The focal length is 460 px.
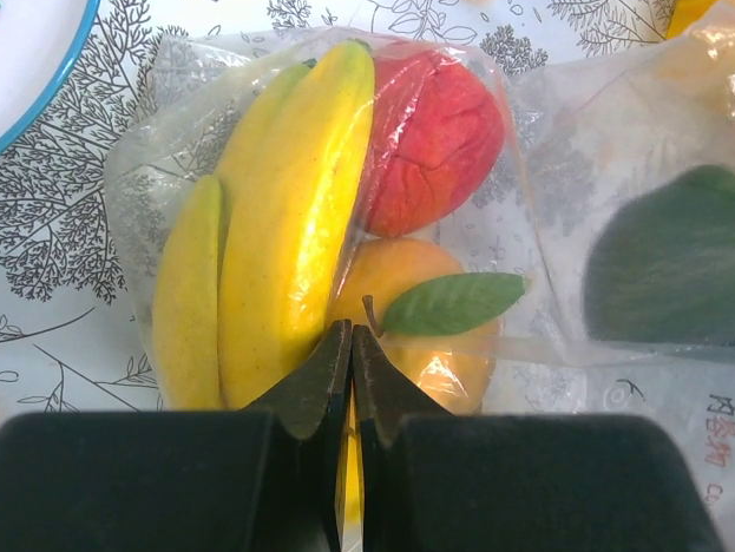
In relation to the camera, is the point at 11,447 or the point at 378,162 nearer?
the point at 11,447

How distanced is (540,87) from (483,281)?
158 millimetres

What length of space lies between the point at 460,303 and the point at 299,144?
68 mm

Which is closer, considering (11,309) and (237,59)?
(11,309)

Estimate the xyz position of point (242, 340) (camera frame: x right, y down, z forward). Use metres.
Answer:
(-0.035, 0.018, 0.127)

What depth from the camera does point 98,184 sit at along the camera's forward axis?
0.512 feet

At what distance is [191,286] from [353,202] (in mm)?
53

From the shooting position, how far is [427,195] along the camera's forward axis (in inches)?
6.15

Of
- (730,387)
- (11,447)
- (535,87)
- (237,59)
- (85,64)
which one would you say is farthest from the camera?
(535,87)

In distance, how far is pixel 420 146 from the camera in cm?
14.7

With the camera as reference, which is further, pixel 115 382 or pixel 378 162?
pixel 115 382

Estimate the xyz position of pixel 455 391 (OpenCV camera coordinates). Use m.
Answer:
(0.029, 0.037, 0.150)

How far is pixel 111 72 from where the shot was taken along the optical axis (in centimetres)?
15.2

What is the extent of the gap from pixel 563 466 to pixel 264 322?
10.2 cm

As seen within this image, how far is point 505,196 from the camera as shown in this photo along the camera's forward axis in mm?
256

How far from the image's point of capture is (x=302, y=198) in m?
0.122

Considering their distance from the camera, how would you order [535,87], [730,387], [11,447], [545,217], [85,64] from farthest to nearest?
[545,217]
[535,87]
[85,64]
[730,387]
[11,447]

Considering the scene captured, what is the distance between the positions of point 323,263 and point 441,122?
62mm

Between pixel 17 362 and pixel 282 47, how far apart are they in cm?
14.9

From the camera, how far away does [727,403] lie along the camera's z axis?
0.395 feet

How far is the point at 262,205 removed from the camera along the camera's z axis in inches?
4.98

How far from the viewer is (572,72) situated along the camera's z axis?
262 millimetres

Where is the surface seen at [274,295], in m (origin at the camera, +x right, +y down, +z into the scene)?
(-0.025, 0.005, 0.124)
